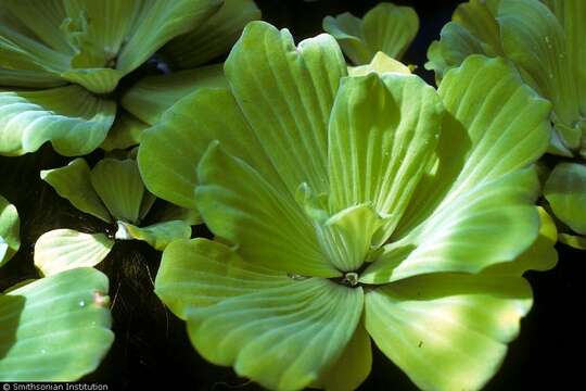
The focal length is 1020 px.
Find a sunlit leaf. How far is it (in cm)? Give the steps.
Position in the image: (168, 90)
Edges: (123, 106), (223, 71)
Size in the image = √((223 − 123)² + (106 − 71)²) = 106 px
True size ≈ 4.5 cm
Distance = focal length × true size / size in the image = 1020 × 4.5 / 106 = 43.3 cm
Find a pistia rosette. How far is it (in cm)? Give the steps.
Position in the image: (111, 207)
Edges: (37, 240), (193, 212)
Size in the image = √((193 − 37)² + (240 − 212)²) = 158 px
True size ≈ 6.0 cm
Distance = focal length × true size / size in the image = 1020 × 6.0 / 158 = 38.7 cm
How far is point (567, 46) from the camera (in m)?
0.430
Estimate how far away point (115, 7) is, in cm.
44.9
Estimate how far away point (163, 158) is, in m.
0.367
